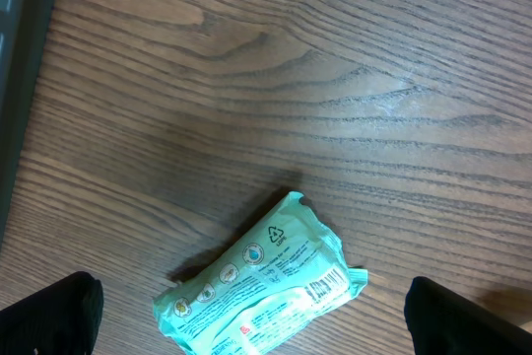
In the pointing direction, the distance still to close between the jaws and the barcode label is 8 cm.
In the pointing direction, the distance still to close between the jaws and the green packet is 8 cm.
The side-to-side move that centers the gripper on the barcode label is 5 cm to the right.
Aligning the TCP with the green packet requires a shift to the right.
